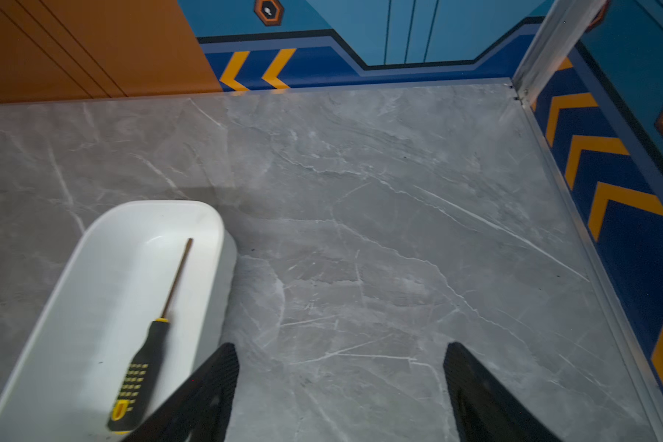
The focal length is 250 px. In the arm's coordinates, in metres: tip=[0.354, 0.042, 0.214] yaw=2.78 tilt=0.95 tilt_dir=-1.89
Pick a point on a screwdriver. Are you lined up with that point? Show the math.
Screwdriver: pixel (143, 369)
Where the gripper would land if lowered straight down: (355, 354)
Offset right in the picture: about -0.216 m
Offset up in the picture: about -0.012 m
Picture right, in the arm's axes = (cos(yaw), sin(yaw)) = (cos(2.78), sin(2.78)) = (-0.935, 0.354)
Picture up, in the arm's axes = (-sin(yaw), cos(yaw)) = (-0.354, -0.935)
Move = offset right * picture right + offset up * picture up = -0.216 * (-0.935, 0.354) + (-0.012) * (-0.354, -0.935) = (0.206, -0.065) m
Goal = tip + move = (0.354, 0.042) + (0.206, -0.065) = (0.560, -0.023) m
Length of the move = sqrt(0.206^2 + (-0.065)^2) = 0.216 m
Lined up (within 0.02 m)? 0.216 >= 0.02, so no
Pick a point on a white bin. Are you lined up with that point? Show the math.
White bin: pixel (109, 295)
Where the gripper would land if lowered straight down: (355, 354)
Offset right in the picture: about -0.294 m
Offset up in the picture: about 0.059 m
Picture right, in the arm's axes = (cos(yaw), sin(yaw)) = (cos(2.78), sin(2.78)) = (-0.935, 0.354)
Picture up, in the arm's axes = (-sin(yaw), cos(yaw)) = (-0.354, -0.935)
Move = offset right * picture right + offset up * picture up = -0.294 * (-0.935, 0.354) + 0.059 * (-0.354, -0.935) = (0.254, -0.159) m
Goal = tip + move = (0.354, 0.042) + (0.254, -0.159) = (0.608, -0.117) m
Length of the move = sqrt(0.254^2 + (-0.159)^2) = 0.300 m
Lined up (within 0.02 m)? 0.300 >= 0.02, so no
